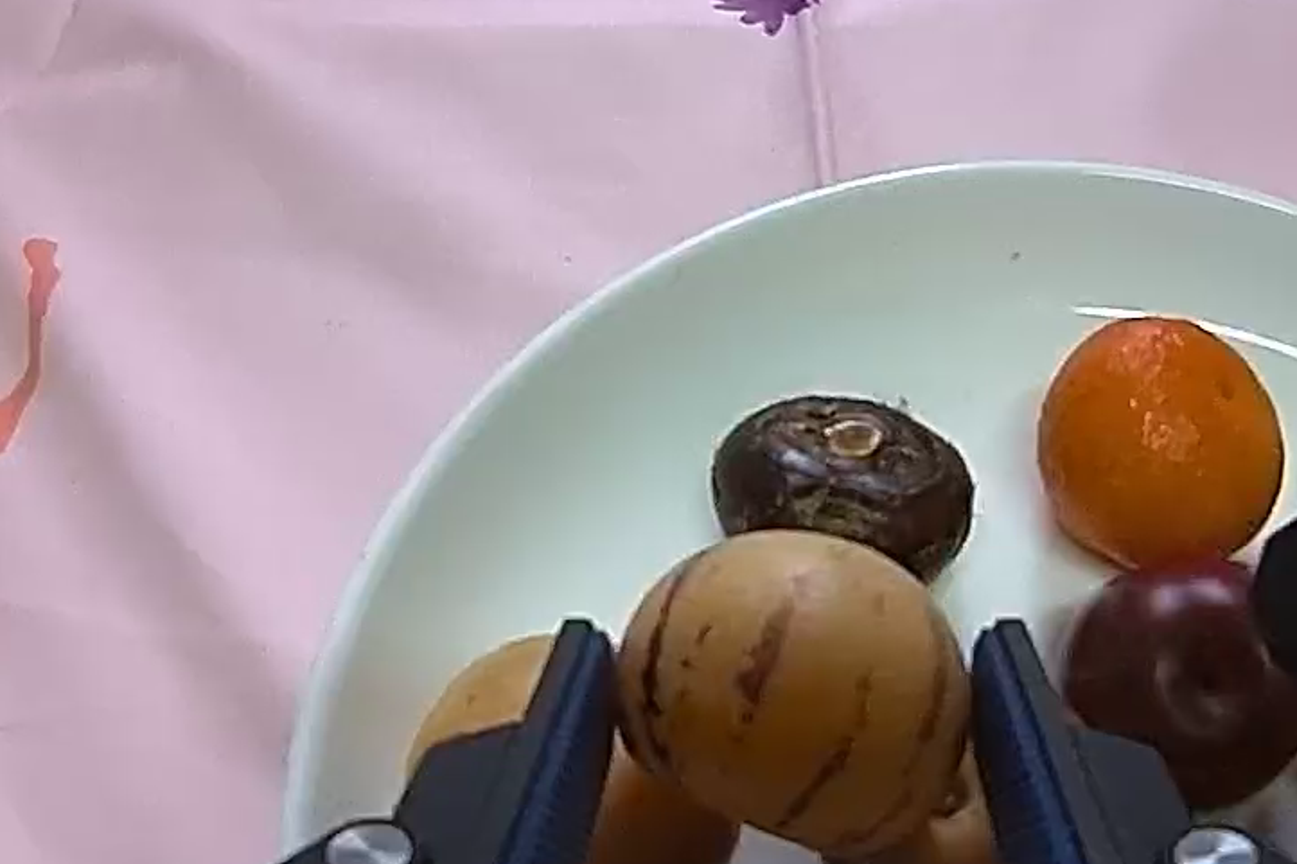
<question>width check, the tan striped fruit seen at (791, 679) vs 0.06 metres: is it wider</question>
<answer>No</answer>
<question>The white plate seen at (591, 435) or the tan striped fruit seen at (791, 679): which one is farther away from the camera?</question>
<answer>The white plate</answer>
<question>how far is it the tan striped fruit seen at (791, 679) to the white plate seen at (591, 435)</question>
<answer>Approximately 8.8 centimetres</answer>
